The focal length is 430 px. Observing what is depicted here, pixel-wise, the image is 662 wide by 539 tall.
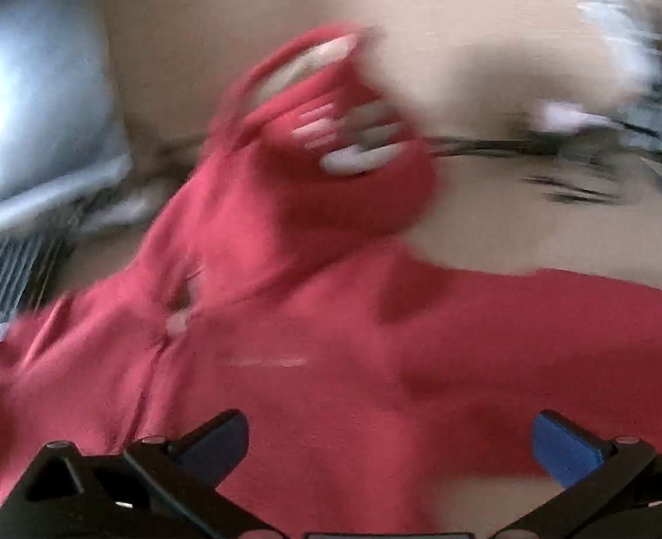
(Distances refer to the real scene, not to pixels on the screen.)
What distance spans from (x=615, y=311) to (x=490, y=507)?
0.12 metres

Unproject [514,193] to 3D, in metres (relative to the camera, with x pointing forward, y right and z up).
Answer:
(0.359, 0.160, 0.071)

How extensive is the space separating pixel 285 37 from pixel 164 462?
1.386 feet

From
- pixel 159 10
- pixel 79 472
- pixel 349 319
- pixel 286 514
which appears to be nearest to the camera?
pixel 79 472

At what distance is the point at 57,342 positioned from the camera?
302mm

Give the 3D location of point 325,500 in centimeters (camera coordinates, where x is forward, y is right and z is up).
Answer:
(17.3, -0.5, -10.1)

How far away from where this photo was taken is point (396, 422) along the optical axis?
194 millimetres

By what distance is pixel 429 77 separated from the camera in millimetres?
406

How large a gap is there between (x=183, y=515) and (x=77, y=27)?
43.4cm

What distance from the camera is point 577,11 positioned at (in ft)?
1.08

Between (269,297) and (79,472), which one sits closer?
(79,472)

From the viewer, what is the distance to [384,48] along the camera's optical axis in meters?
0.39

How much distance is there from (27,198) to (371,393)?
16.63 inches

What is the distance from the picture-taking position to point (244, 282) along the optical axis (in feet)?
0.93

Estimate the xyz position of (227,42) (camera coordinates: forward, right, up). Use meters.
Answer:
(0.407, -0.115, 0.240)

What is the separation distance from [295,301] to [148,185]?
281mm

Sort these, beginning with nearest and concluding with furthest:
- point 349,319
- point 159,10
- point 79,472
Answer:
point 79,472 < point 349,319 < point 159,10

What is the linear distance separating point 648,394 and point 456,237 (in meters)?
0.19

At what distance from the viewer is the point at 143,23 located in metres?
0.40

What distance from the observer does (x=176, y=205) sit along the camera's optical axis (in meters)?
0.34

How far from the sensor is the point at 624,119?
1.186 feet

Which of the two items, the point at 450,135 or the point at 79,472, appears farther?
the point at 450,135

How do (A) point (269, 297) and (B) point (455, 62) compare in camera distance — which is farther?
(B) point (455, 62)
